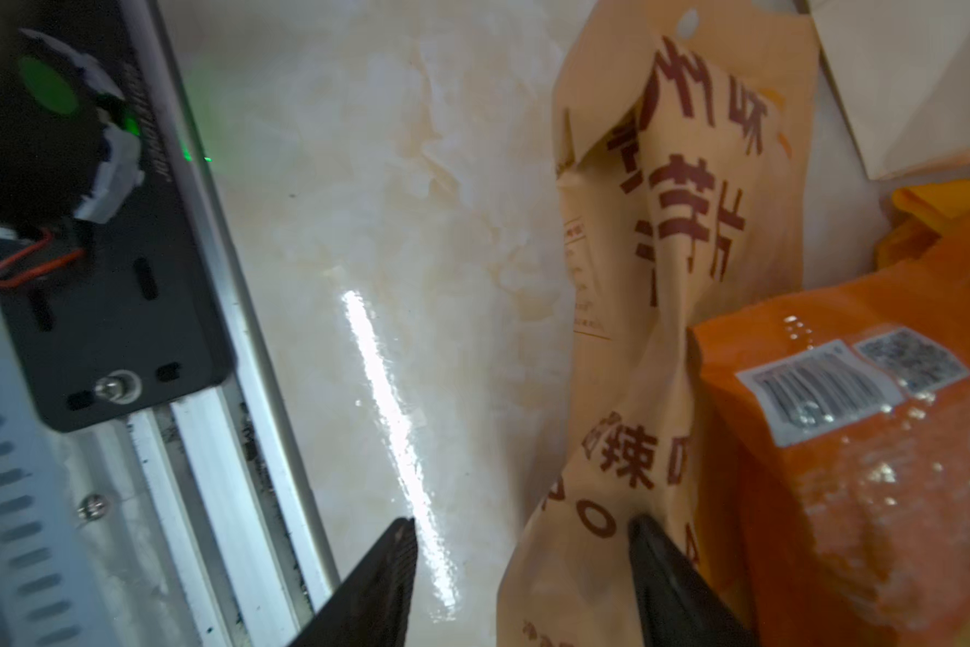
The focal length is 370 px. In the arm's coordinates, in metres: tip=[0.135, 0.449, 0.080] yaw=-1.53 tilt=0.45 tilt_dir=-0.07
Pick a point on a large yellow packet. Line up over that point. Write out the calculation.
Large yellow packet: at (682, 119)
Going straight down, the gripper lands at: (509, 445)
Error right in the image ≈ 0.039 m
Error up in the image ≈ 0.096 m
Image right, in the arm's axes = (cos(yaw), sin(yaw)) = (cos(-1.53), sin(-1.53)) = (0.041, -0.999)
Image up, in the arm's axes = (-sin(yaw), cos(yaw)) = (0.999, 0.041)
Move = error right × image right + error up × image up = 0.039 × (0.041, -0.999) + 0.096 × (0.999, 0.041) = (0.098, -0.035) m
Goal = tip + move = (0.135, 0.449) + (0.098, -0.035) = (0.233, 0.414) m
Distance to move = √(0.098² + (-0.035)²) = 0.104 m
Lined up before moving (within 0.02 m)? 0.104 ≥ 0.02, so no
